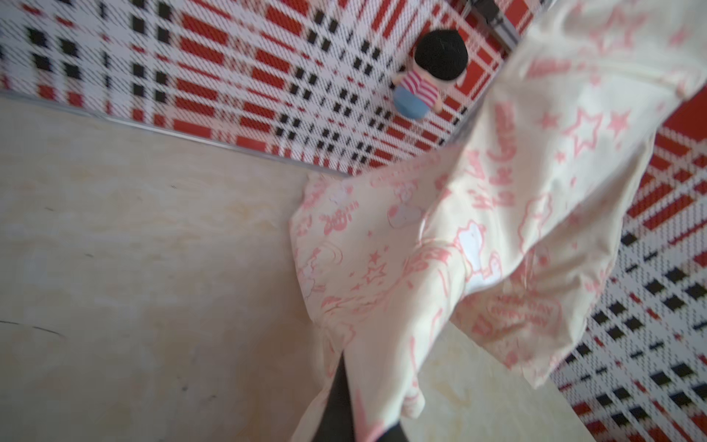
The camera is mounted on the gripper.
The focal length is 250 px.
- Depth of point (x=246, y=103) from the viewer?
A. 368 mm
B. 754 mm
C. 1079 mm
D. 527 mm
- D
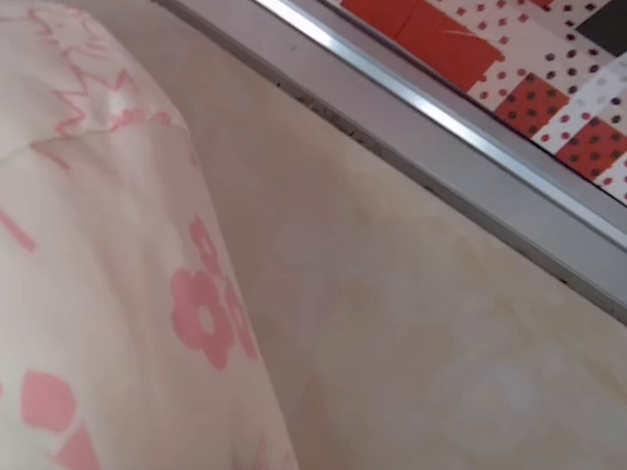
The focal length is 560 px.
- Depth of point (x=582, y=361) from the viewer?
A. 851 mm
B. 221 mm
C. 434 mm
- B
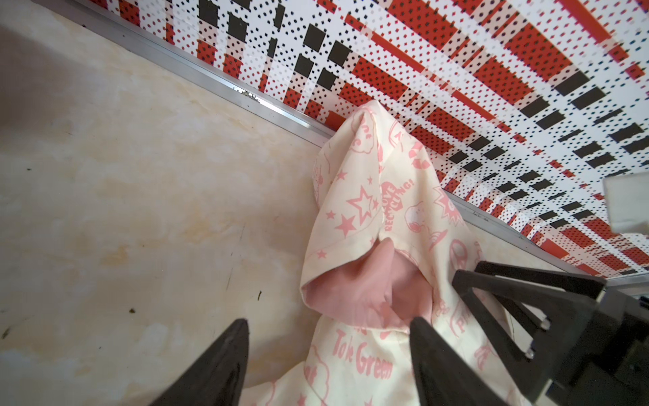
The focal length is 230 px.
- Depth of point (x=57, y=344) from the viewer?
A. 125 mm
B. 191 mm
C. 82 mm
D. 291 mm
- A
